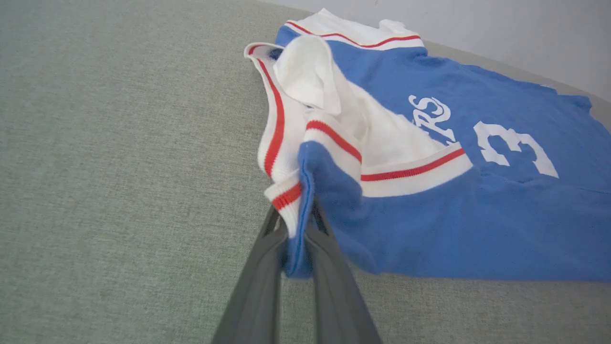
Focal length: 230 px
Verify: the point at column 418, row 327 has smaller depth from the camera than the point at column 47, row 22.
yep
Which one is farther, camera-wise: the point at column 124, row 232 or the point at column 564, row 231?
point at column 564, row 231
Tell me the distance from the viewpoint to the point at column 388, row 41. (Unit: millimetres) Digits only.
278
Would you say the point at column 547, row 282 is behind the point at column 500, row 82, depth-wise, from the camera's view?
nope
Estimate the real-world distance between the point at column 388, row 41 and the point at column 500, row 82. (Unit: millimetres) Digits only.
161
